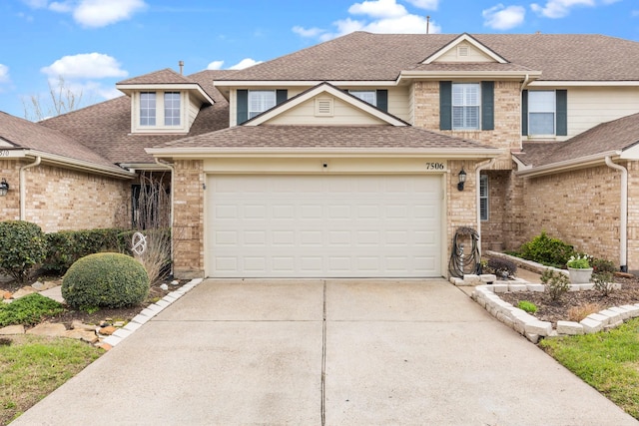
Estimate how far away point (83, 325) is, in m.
5.77
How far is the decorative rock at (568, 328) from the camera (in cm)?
546.9
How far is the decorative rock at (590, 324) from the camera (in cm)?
556.4
